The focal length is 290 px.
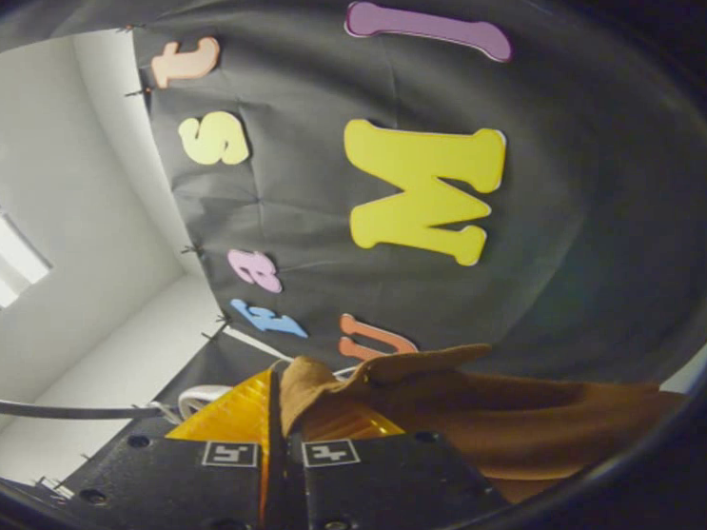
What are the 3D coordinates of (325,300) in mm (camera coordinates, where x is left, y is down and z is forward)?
(79, 115, 830)

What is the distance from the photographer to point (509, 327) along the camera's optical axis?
26.05 inches

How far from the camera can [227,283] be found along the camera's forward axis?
0.952m

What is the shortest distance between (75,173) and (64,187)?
95 mm

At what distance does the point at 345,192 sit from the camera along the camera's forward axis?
566 millimetres

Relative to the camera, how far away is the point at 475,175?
1.396 ft

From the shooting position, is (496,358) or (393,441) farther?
(496,358)

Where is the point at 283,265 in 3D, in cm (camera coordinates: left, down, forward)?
(19.7, 0.3, 79.7)

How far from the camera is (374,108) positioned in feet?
1.299

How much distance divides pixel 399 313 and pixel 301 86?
2.140 feet

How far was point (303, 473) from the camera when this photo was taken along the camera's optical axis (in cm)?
5.8

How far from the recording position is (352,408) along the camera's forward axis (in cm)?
10.4

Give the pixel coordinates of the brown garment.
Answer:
[508,422]

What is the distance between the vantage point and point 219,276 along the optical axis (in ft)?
3.077

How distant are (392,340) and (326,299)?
23.8 cm

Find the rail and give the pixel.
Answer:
(3, 408)

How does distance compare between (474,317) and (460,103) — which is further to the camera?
(474,317)

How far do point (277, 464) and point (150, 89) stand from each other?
846 millimetres

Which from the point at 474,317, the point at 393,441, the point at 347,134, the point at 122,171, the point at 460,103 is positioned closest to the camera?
the point at 393,441
